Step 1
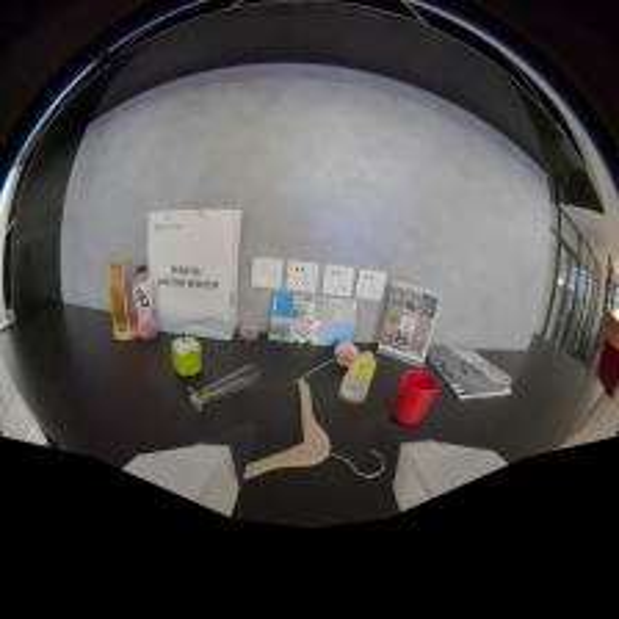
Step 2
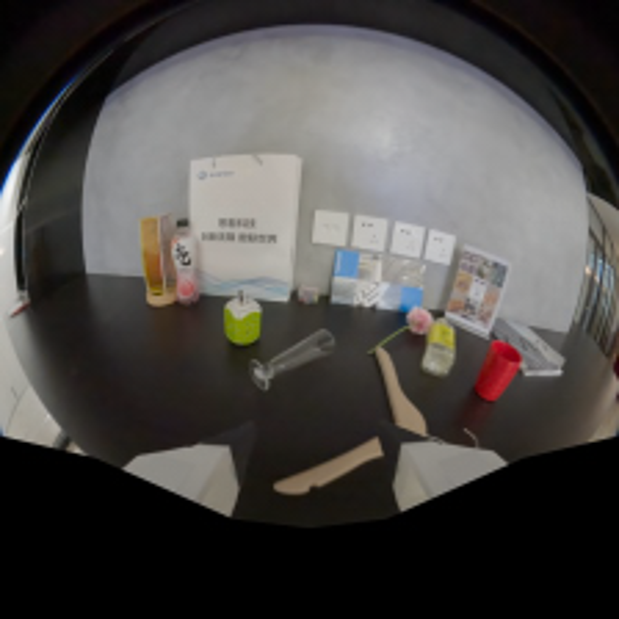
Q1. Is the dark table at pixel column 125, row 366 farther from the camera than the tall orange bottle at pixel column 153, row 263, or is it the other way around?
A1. tall orange bottle

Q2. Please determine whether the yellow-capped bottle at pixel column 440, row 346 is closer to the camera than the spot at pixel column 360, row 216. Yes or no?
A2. Yes.

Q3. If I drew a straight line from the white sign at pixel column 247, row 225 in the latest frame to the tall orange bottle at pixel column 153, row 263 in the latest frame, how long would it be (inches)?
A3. 10.2

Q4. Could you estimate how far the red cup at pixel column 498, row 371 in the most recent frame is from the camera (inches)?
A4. 11.4

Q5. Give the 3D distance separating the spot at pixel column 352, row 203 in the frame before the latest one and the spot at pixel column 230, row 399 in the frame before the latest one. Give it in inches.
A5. 22.8

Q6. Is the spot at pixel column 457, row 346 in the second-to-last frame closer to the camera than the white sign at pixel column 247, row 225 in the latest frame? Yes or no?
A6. No.

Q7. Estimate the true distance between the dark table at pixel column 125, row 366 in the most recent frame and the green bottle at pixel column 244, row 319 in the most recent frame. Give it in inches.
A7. 9.4

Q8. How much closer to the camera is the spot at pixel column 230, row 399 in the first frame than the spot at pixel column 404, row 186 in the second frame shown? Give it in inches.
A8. 3.7

